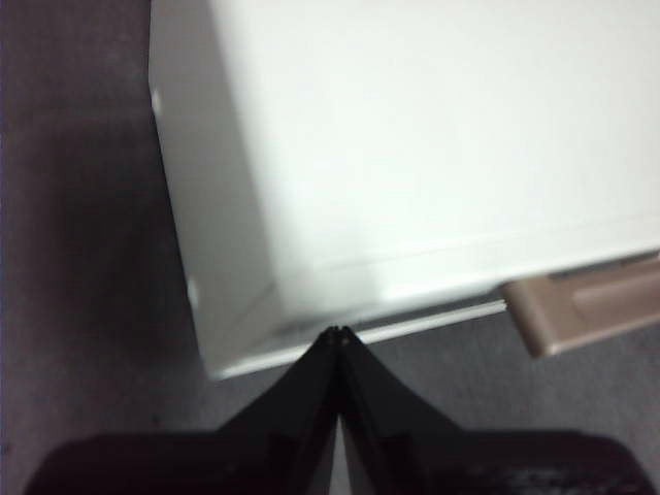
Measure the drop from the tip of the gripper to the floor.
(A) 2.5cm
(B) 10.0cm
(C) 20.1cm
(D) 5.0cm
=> C
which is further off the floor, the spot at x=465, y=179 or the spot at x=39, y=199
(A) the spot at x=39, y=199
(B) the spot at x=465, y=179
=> B
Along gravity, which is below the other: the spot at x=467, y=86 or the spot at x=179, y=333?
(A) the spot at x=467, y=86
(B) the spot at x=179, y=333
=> B
